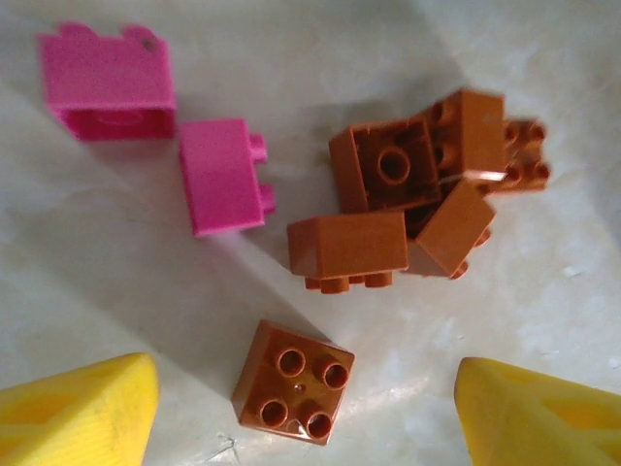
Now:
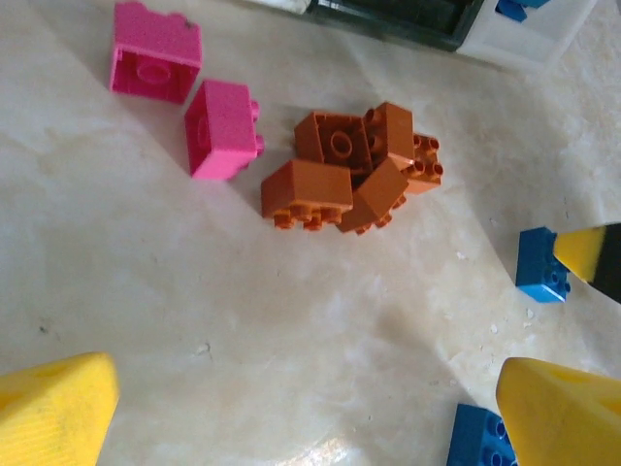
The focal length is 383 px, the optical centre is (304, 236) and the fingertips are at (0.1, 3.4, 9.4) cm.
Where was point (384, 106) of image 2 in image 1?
[459, 97]
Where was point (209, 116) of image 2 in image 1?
[191, 185]
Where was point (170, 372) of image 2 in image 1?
out of view
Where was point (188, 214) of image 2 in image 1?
[195, 285]
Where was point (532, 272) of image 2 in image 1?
out of view
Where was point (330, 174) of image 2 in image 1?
[375, 228]
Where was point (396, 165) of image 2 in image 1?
[477, 185]
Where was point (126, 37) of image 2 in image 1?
[65, 92]
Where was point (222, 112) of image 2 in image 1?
[207, 176]
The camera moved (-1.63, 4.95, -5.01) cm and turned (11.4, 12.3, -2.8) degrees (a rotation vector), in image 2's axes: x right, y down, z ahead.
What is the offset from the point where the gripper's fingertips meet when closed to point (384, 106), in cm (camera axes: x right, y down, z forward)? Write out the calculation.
Match in image 1: (459, 97)
Lens distortion: small
With the camera's turn undone = (459, 97) rotated by (-11.4, -12.3, 2.8) degrees = (369, 189)
Parallax in y = 189 - 106 = 83 px
Pixels from centre = 189 - 236 = -47 px
Depth = (focal length × move down - pixels from centre × move ahead) / parallax = (383 × 4.95 - (-47) × (-5.01)) / 83 = (1895.85 - 235.47) / 83 = 1660.38 / 83 = 20.0 cm
Right of the camera = (x - centre x) × depth / focal length = (384 - 304) × 20.0 / 383 = 4.2 cm
Down from the camera = (y - centre y) × depth / focal length = (106 - 236) × 20.0 / 383 = -6.8 cm
Offset = (right, down, depth) - fingertips = (4.2, -6.8, 20.0) - (0.1, 3.4, 9.4) = (4.1, -10.2, 10.6) cm
If I closed now, would that point be between the fingertips? no
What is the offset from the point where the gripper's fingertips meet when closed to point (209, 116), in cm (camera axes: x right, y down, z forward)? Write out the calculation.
Match in image 1: (191, 185)
Lens distortion: small
With the camera's turn undone = (191, 185) rotated by (-11.4, -12.3, 2.8) degrees = (96, 253)
Parallax in y = 253 - 116 = 137 px
Pixels from centre = 253 - 236 = 17 px
Depth = (focal length × move down - pixels from centre × move ahead) / parallax = (383 × 4.95 - 17 × (-5.01)) / 137 = (1895.85 - (-85.17)) / 137 = 1981.02 / 137 = 14.5 cm
Right of the camera = (x - centre x) × depth / focal length = (209 - 304) × 14.5 / 383 = -3.6 cm
Down from the camera = (y - centre y) × depth / focal length = (116 - 236) × 14.5 / 383 = -4.5 cm
Offset = (right, down, depth) - fingertips = (-3.6, -4.5, 14.5) - (0.1, 3.4, 9.4) = (-3.7, -7.9, 5.1) cm
If I closed now, would that point be between the fingertips? no
